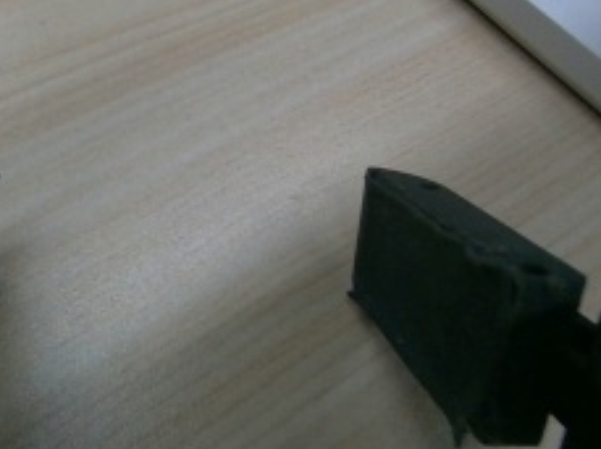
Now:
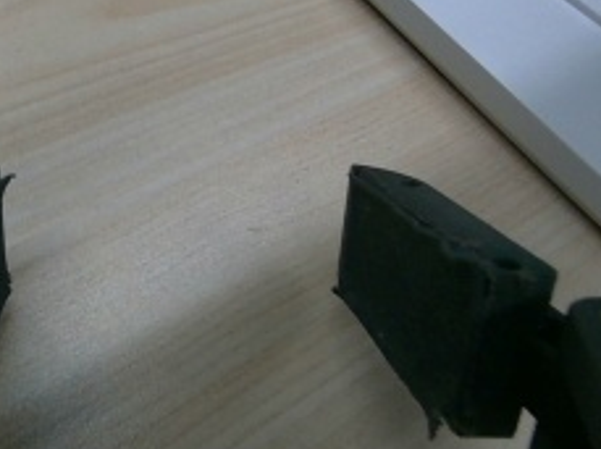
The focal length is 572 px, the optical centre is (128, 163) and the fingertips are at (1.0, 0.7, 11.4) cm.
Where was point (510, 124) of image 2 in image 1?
[573, 73]
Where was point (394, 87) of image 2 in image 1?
[443, 40]
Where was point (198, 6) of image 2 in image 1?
out of view
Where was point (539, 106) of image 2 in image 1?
out of view
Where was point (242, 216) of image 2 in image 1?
[282, 184]
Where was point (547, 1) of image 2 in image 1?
out of view
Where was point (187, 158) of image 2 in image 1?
[221, 126]
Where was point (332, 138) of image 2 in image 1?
[375, 97]
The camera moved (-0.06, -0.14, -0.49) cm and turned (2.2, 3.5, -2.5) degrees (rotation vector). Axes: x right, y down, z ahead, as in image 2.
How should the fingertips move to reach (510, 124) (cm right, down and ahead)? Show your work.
In image 1: (573, 73)
Lens distortion: small, but there's too little parallax to triangulate reliably
Depth by eye ≈ 13.3 cm
Right of the camera = (x - centre x) · depth / focal length = (510 - 128) · 13.3 / 572 = 8.9 cm
Down from the camera = (y - centre y) · depth / focal length = (124 - 163) · 13.3 / 572 = -0.9 cm
From the fingertips = (right, down, depth) - fingertips = (8.9, -0.9, 13.3) - (1.0, 0.7, 11.4) = (7.9, -1.6, 1.9) cm
If I closed now, would that point be between the fingertips? no
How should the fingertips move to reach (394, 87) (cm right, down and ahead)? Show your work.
In image 1: (443, 40)
Lens distortion: small
Without the rotation = (443, 40) rotated by (-2.2, -3.5, 2.5) degrees = (401, 79)
Disparity in y = 79 - 87 = -8 px, too small to triangulate
Depth by eye ≈ 14.6 cm
Right of the camera = (x - centre x) · depth / focal length = (394 - 128) · 14.6 / 572 = 6.8 cm
Down from the camera = (y - centre y) · depth / focal length = (87 - 163) · 14.6 / 572 = -1.9 cm
From the fingertips = (right, down, depth) - fingertips = (6.8, -1.9, 14.6) - (1.0, 0.7, 11.4) = (5.8, -2.6, 3.2) cm
If I closed now, would that point be between the fingertips? no
